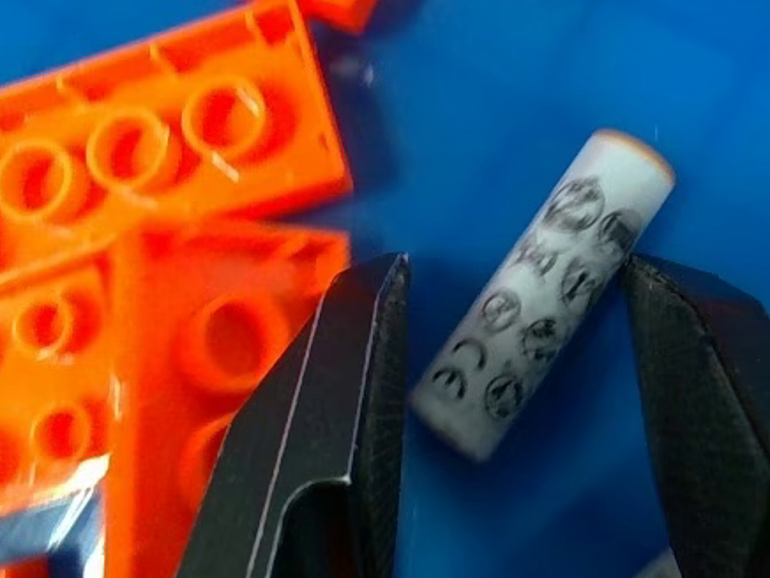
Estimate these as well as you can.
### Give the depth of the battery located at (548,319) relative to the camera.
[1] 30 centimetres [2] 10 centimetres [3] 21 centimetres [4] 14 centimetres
2

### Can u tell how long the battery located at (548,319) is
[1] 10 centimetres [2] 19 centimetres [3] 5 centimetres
3

